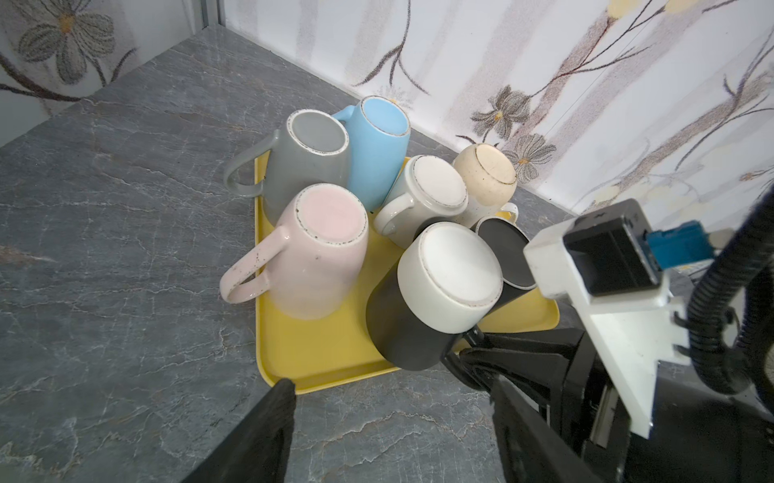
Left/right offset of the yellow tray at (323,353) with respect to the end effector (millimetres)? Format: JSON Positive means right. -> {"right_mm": -62}
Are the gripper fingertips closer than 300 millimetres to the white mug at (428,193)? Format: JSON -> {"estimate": true}
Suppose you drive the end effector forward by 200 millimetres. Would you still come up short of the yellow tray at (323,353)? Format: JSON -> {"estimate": false}
